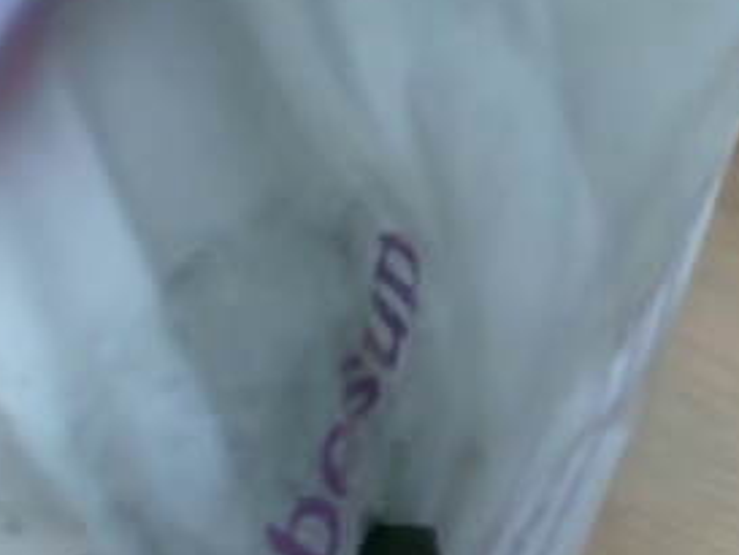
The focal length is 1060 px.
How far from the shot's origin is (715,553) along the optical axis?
0.569 ft

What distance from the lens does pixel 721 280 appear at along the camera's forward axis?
0.668ft

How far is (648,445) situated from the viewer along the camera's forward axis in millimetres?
184

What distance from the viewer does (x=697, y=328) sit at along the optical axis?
19.7 centimetres

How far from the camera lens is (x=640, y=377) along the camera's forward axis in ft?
0.623
